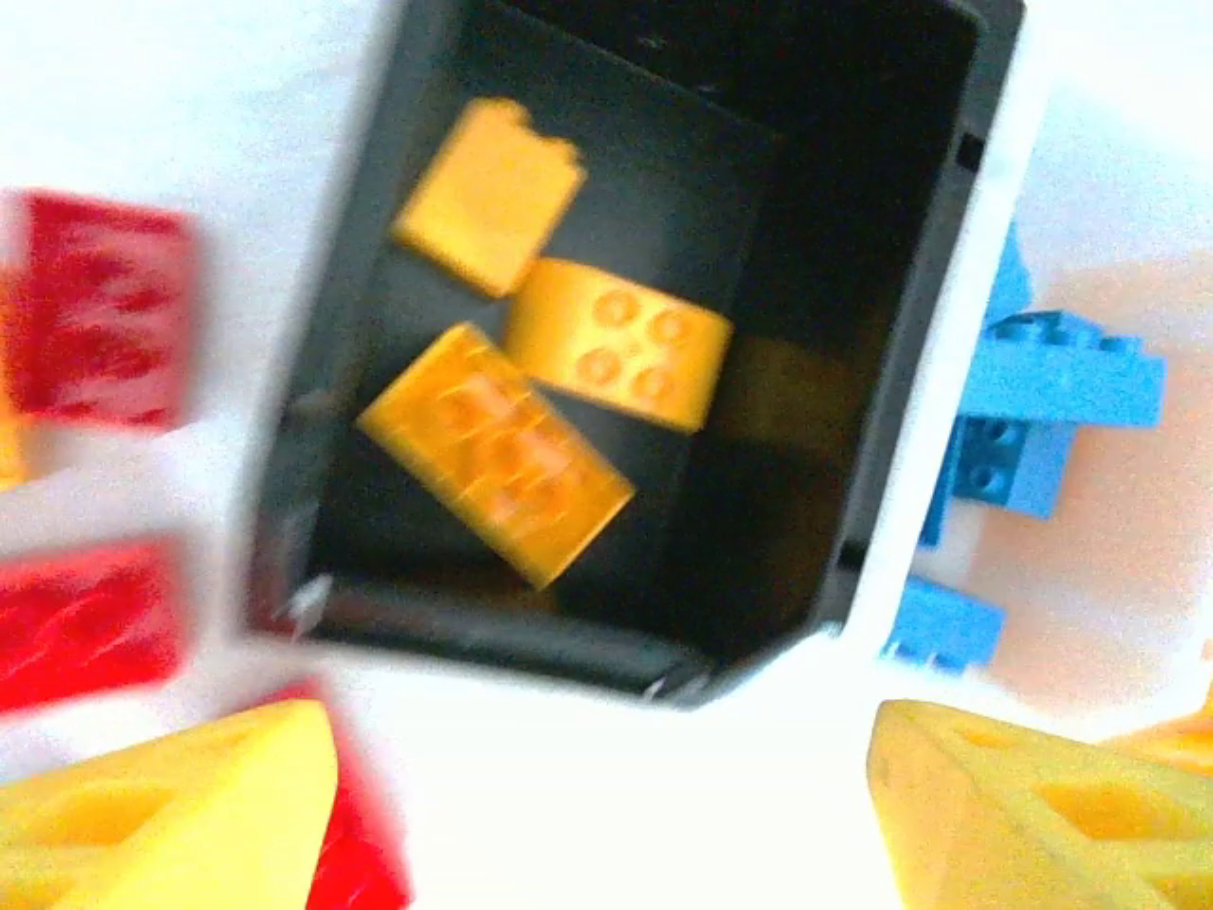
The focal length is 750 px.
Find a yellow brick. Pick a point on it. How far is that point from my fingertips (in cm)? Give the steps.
Where the fingertips would meet: pixel (601, 739), depth ~ 9.3 cm
Yellow brick: pixel (461, 418), depth ~ 18.5 cm
Ahead = object depth - fingertip depth = 18.5 - 9.3 = 9.2 cm
Right of the fingertips ~ -3.4 cm
Down from the fingertips ~ -4.5 cm
Straight-line distance = sqrt(ahead**2 + right**2 + down**2) = sqrt(9.2**2 + (-3.4)**2 + (-4.5)**2) = 10.8 cm
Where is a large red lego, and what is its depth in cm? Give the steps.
Pixel: (90, 617)
Opposite edges: (74, 553), (96, 690)
Size in the image = sqrt((96 - 74)**2 + (690 - 553)**2) = 139 px
True size ~ 3.1 cm
Distance = focal length * true size / size in the image = 750 * 3.1 / 139 = 16.7 cm
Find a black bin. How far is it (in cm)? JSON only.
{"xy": [781, 150], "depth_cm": 21.9}
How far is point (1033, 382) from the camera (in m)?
0.19
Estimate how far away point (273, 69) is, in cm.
18.2
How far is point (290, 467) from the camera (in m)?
0.12
